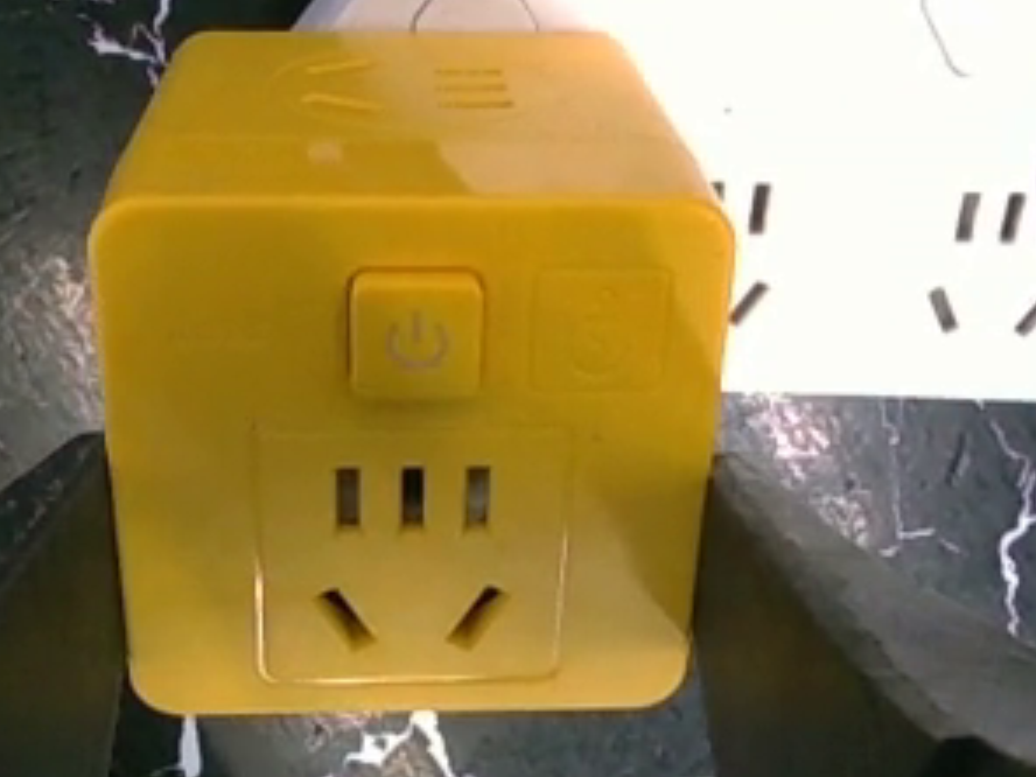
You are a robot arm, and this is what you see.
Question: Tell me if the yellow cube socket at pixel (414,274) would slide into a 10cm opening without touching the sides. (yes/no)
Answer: Yes.

